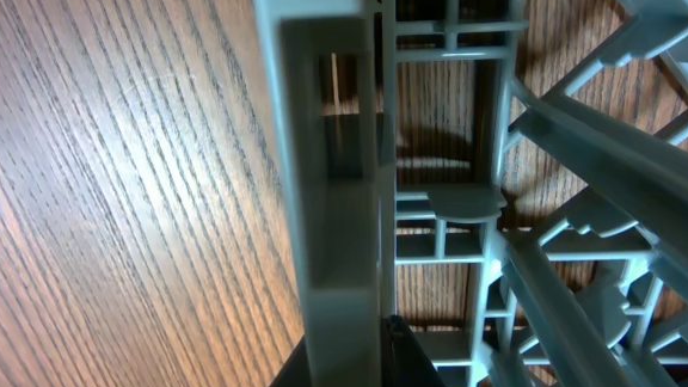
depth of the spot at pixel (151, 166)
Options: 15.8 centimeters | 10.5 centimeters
15.8 centimeters
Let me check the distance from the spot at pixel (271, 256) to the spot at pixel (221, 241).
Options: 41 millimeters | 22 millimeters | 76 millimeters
22 millimeters
